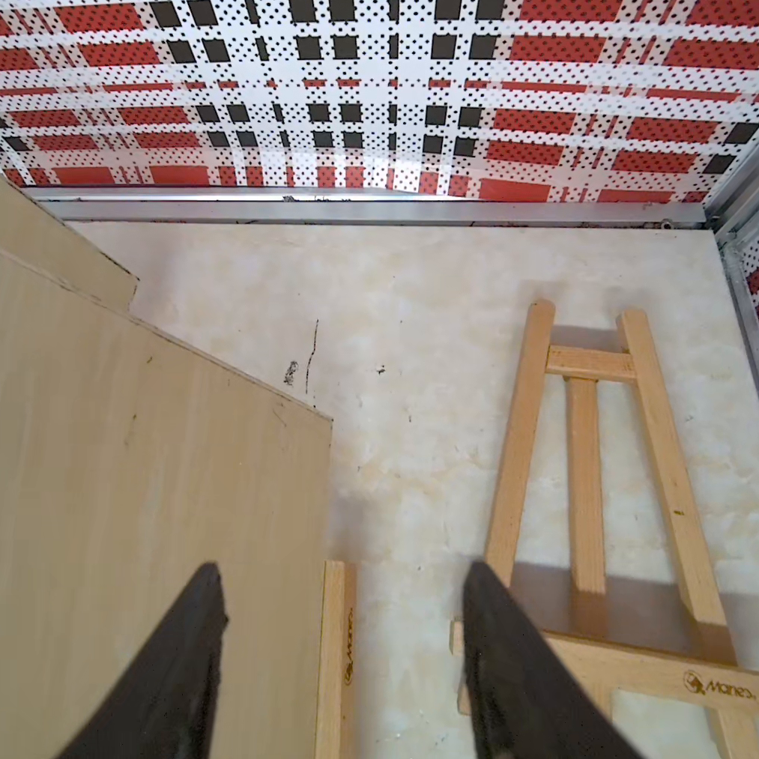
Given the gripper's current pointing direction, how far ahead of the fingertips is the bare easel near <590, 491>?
about 0.215 metres
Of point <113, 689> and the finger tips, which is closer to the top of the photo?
the finger tips
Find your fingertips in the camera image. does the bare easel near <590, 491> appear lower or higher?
higher
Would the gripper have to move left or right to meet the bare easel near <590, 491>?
right
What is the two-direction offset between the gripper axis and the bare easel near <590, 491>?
0.186 metres to the right; 0.188 metres down
